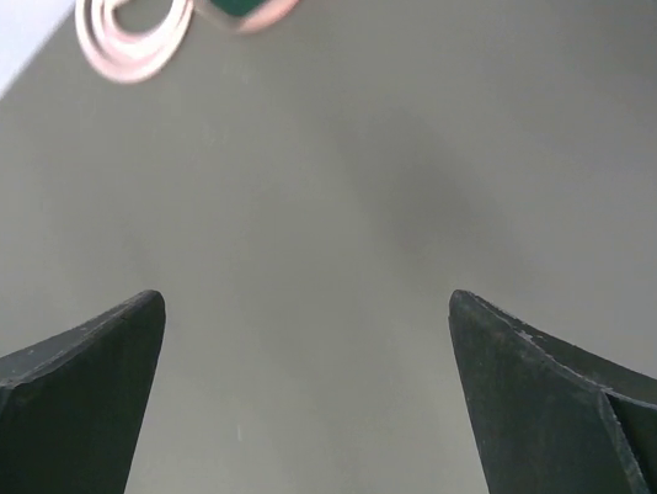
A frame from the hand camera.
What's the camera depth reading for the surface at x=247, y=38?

13.1 in

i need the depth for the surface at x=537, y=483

3.7 in

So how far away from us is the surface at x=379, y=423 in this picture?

11.8 in

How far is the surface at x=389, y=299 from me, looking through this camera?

11.7 in

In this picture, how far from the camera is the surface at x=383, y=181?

11.7 in

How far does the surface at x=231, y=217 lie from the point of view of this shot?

13.4 in

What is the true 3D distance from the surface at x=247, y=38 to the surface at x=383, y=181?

5.7 in

